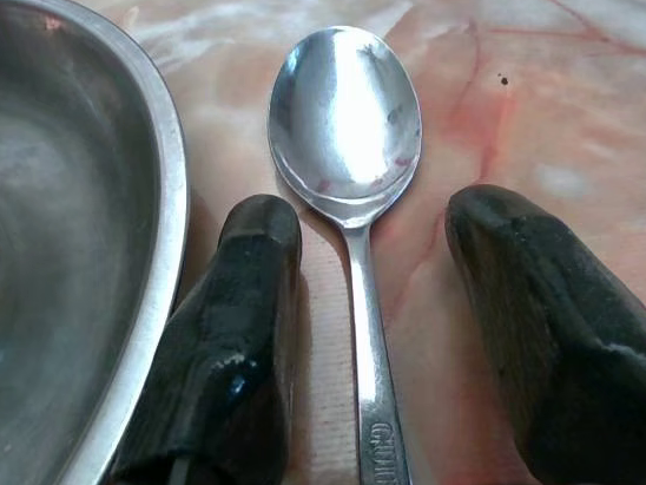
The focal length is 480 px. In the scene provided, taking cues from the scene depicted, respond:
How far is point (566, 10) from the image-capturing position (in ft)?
0.532

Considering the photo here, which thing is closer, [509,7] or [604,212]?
[604,212]

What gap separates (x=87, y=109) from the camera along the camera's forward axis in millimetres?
112

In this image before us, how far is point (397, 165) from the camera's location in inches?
4.35

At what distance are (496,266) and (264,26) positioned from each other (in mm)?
130

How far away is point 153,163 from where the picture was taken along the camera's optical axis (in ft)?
0.308

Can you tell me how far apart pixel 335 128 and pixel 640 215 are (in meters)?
0.077

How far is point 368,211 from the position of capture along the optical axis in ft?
0.349

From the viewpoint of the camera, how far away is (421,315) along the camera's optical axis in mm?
110

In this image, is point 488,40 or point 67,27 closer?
point 67,27

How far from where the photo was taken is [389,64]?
0.118 metres

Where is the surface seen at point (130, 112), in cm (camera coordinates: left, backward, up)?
(4.3, -10.3, 2.9)

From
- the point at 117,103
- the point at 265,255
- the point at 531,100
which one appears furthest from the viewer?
the point at 531,100

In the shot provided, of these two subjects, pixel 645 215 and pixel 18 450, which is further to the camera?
pixel 645 215

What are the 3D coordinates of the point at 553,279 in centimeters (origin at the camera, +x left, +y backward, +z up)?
(-3.1, -6.4, -0.5)

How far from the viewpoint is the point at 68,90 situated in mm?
119

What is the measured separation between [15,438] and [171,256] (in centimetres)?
4.4

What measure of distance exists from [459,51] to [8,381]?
0.151 metres

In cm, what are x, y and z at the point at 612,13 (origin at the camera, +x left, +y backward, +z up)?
(-9.9, -15.9, 7.8)

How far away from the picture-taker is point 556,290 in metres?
0.062

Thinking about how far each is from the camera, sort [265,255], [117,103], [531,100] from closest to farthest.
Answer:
[265,255] < [117,103] < [531,100]

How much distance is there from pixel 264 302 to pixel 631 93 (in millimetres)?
134
